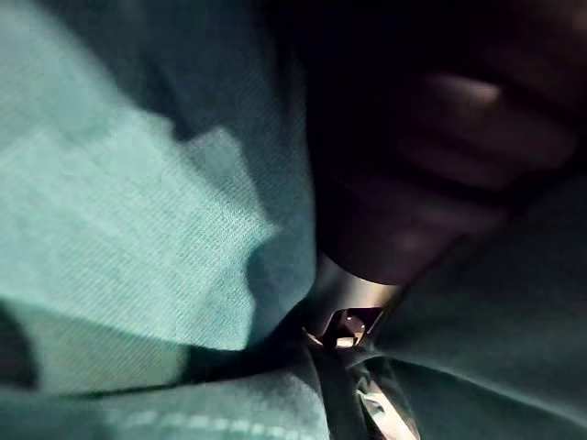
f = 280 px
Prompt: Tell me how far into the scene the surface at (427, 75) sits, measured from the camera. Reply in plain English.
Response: Depth: 6.4 centimeters.

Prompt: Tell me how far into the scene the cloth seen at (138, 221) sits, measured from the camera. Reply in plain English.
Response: Depth: 5.4 centimeters.

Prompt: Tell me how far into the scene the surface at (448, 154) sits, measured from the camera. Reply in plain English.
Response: Depth: 6.9 centimeters.

